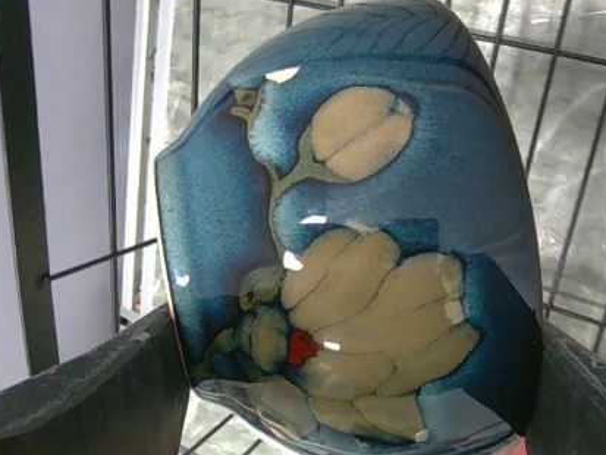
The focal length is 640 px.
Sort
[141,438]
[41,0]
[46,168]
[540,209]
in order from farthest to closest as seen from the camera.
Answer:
1. [46,168]
2. [41,0]
3. [540,209]
4. [141,438]

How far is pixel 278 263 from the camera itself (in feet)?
0.394

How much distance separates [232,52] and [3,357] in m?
0.271

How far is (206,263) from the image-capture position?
4.94 inches

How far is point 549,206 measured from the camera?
0.300 meters

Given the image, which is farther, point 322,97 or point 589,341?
point 589,341

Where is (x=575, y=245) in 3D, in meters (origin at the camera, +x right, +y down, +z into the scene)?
(0.135, 0.009, 0.298)

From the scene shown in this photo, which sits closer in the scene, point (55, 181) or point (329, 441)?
point (329, 441)

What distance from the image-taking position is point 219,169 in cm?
12.5

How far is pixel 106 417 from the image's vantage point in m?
0.099

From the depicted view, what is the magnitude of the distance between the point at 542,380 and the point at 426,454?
27 mm

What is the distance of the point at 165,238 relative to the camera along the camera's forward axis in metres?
0.131

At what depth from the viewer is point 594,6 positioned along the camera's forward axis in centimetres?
26.5

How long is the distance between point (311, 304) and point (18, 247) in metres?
0.188

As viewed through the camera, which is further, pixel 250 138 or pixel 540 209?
pixel 540 209

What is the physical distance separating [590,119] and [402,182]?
20.5 cm

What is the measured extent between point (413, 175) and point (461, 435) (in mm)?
51

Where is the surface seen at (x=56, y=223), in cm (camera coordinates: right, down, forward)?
(-16.7, -0.2, 46.0)

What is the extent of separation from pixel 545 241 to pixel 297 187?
0.734ft

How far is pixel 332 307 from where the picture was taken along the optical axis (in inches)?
4.59

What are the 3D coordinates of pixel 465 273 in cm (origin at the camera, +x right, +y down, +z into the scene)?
(3.0, 0.8, 11.2)

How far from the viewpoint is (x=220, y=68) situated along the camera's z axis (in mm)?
382

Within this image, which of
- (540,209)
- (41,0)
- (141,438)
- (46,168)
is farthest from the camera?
(46,168)
